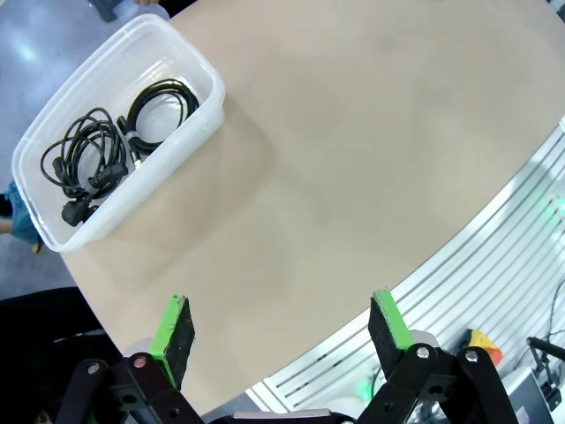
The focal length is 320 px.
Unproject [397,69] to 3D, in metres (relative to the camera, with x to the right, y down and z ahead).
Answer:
(0.191, -0.243, 0.461)

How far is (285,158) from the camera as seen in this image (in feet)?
1.528

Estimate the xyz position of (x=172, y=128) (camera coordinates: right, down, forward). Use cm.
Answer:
(-16.9, -14.0, 46.9)

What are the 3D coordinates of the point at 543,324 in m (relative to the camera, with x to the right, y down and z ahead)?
(0.646, 0.261, 0.564)

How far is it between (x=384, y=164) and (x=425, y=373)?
0.408m

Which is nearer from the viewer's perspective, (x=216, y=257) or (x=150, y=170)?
(x=150, y=170)

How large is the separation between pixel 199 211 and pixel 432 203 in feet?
1.155

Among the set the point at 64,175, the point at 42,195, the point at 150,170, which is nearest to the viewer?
the point at 150,170

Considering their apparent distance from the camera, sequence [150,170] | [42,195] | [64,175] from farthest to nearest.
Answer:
[64,175] → [42,195] → [150,170]

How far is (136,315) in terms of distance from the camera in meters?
0.470

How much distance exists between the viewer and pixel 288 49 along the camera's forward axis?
472mm

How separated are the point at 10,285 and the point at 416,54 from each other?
2258 millimetres

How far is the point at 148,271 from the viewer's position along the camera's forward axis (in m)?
0.471

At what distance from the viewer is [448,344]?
58.0 centimetres

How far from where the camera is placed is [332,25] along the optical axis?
470 mm

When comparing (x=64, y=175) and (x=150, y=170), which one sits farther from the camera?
(x=64, y=175)

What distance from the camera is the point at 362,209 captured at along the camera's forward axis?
457mm

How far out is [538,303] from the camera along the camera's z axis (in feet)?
1.865

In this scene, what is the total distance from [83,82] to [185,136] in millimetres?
217

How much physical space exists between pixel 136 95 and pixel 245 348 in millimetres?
444

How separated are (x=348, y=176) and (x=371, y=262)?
0.131 metres

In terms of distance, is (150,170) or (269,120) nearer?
(150,170)

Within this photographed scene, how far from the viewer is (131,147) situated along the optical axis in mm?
446
